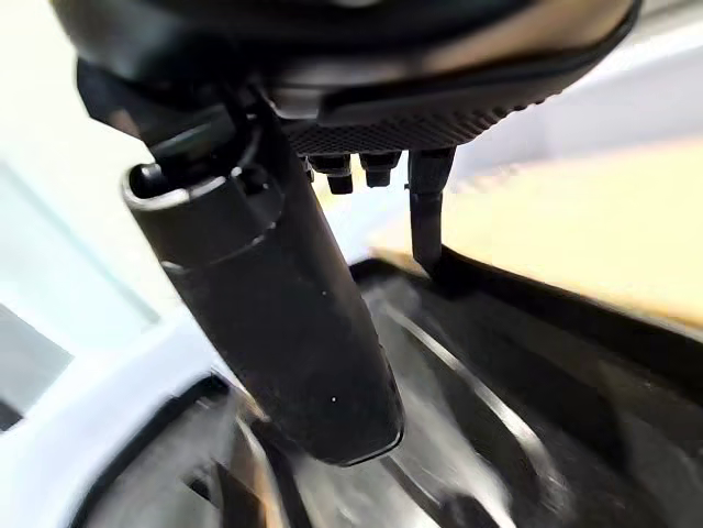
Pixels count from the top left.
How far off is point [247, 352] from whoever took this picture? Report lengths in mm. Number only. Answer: 67
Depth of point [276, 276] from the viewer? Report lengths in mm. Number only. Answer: 60
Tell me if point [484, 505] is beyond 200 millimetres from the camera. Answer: nope
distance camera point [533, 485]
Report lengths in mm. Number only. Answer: 103
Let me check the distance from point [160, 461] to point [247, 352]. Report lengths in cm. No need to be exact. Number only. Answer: 21
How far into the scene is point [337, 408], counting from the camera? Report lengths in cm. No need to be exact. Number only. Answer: 8
